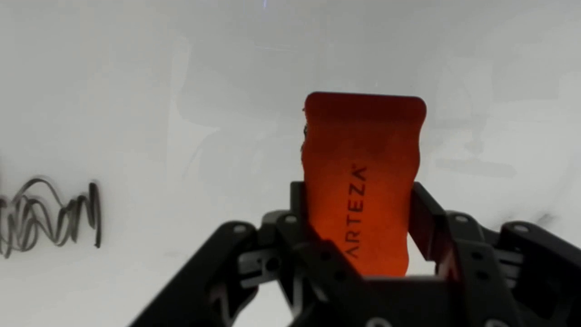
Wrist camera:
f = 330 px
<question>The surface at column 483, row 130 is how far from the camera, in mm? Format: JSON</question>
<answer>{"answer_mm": 310}</answer>
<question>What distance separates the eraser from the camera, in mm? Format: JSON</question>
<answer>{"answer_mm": 145}</answer>
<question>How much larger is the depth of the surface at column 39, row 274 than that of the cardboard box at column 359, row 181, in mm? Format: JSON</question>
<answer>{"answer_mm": null}</answer>
